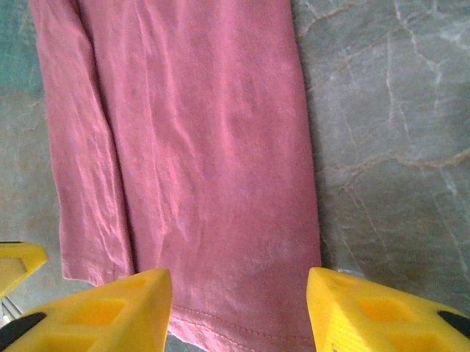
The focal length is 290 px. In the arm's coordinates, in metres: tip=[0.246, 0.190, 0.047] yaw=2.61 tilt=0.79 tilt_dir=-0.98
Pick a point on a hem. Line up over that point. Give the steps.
Hem: at (239, 338)
Where the gripper would land: (284, 255)
Gap right in the image ≈ -0.016 m
Gap up in the image ≈ -0.040 m
Image right, in the arm's axes = (cos(yaw), sin(yaw)) = (cos(2.61), sin(2.61)) = (-0.862, 0.507)
Image up, in the arm's axes = (-sin(yaw), cos(yaw)) = (-0.507, -0.862)
Move = gap right × image right + gap up × image up = -0.016 × (-0.862, 0.507) + (-0.040) × (-0.507, -0.862) = (0.034, 0.026) m
New position = tip + move = (0.246, 0.190) + (0.034, 0.026) = (0.280, 0.216) m
Length of the move = √(0.034² + 0.026²) = 0.043 m
Lined up to begin with (within 0.02 m)? 0.043 ≥ 0.02, so no
